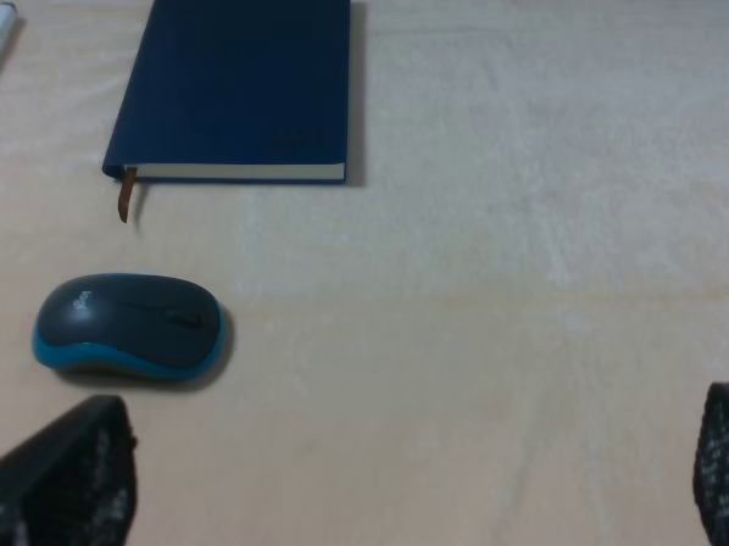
(1) Cropping slivers off the image's lower edge, which object is lost sooner, the mouse or the navy notebook?
Solution: The mouse
(2) To put the navy notebook at the image centre by sliding the object itself, should it move right or left?
Solution: Right
(3) After the wrist spins the camera 180 degrees about its viewing axis, where does the mouse appear, left or right?
Solution: Right
(4) Sorting the image centre and the navy notebook by x ascending, which comes first, the object or the centre?
Solution: The object
